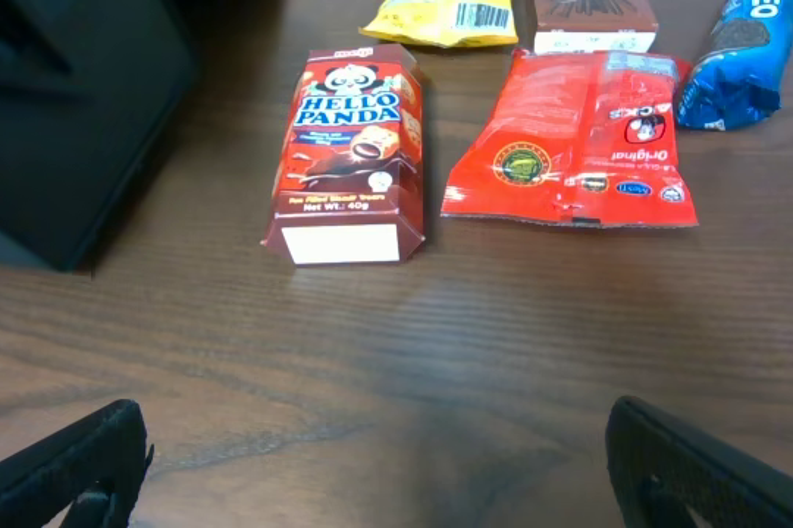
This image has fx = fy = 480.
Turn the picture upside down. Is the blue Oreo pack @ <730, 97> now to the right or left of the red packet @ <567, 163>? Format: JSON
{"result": "left"}
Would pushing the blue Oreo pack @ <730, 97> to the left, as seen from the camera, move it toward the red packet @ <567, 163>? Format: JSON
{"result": "yes"}
